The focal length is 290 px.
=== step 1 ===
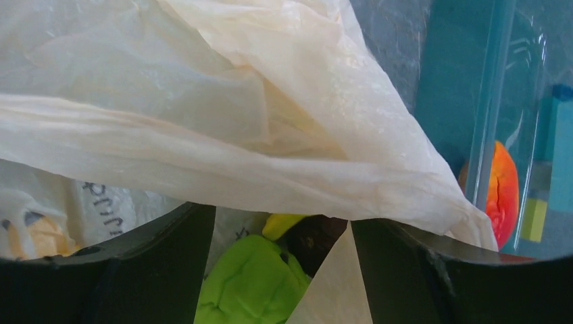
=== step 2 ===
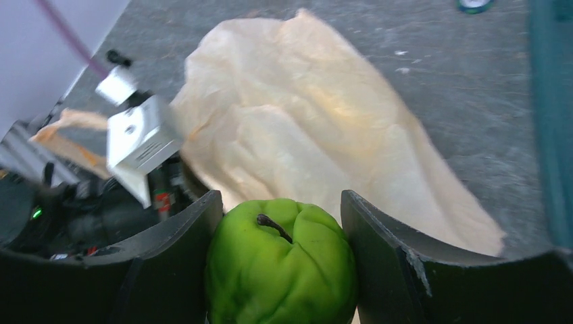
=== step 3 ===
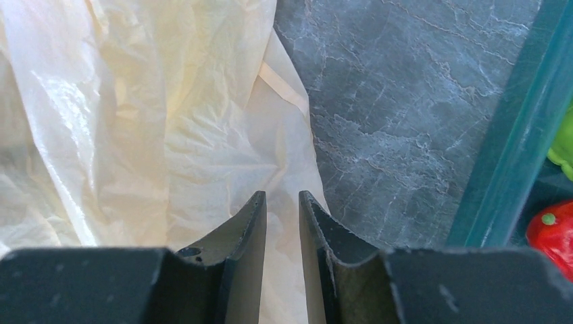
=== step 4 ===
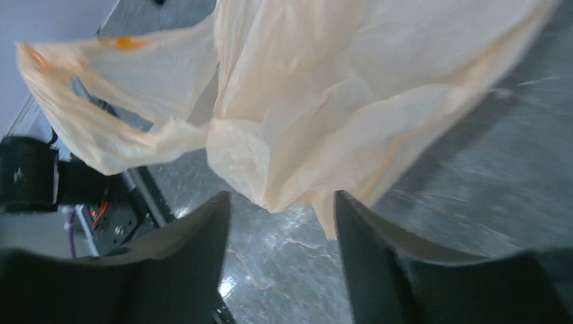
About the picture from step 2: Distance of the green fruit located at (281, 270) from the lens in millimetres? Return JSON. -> {"answer_mm": 94}
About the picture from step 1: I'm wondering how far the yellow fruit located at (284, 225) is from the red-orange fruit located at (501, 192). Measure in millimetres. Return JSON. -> {"answer_mm": 200}
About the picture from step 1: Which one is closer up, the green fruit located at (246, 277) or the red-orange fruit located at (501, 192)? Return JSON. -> {"answer": "green fruit"}
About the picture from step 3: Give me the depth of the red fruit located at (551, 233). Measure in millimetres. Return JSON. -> {"answer_mm": 166}
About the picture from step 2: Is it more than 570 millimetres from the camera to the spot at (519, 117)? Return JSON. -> {"answer": false}
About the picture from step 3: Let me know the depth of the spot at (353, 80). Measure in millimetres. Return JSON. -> {"answer_mm": 207}
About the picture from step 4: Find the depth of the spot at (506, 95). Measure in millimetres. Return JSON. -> {"answer_mm": 227}
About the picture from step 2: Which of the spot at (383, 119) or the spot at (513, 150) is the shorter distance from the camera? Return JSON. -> {"answer": "spot at (383, 119)"}
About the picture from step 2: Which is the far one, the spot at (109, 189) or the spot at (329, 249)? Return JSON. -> {"answer": "spot at (109, 189)"}
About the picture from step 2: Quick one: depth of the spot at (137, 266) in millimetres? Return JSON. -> {"answer_mm": 64}
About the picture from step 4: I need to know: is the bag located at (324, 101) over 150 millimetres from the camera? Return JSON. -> {"answer": true}
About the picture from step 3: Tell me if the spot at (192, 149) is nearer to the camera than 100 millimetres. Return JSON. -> {"answer": false}
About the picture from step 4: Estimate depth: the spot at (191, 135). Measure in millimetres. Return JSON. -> {"answer_mm": 200}
